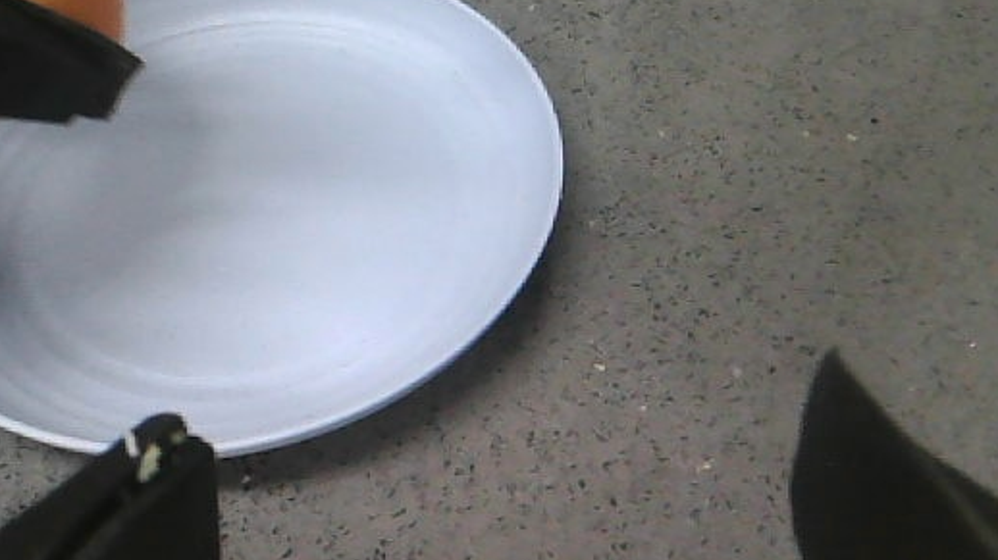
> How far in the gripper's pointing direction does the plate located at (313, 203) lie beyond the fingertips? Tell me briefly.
It's 22.9 centimetres.
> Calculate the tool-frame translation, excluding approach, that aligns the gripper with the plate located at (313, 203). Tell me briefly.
Move 6.6 centimetres to the left and 4.7 centimetres down.
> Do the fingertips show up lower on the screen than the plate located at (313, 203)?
Yes.
